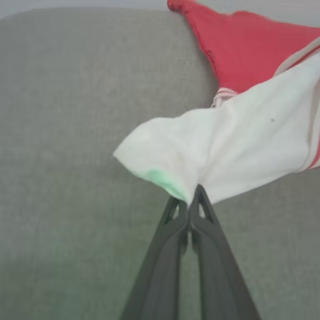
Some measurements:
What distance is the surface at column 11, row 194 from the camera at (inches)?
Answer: 7.3 inches
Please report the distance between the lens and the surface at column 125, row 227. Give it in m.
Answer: 0.163 metres
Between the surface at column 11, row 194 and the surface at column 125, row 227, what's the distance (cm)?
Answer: 9.5 centimetres
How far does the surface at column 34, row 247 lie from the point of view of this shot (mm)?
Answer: 165 millimetres
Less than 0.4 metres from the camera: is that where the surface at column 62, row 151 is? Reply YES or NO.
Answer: YES
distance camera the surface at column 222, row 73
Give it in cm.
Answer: 22.2 centimetres
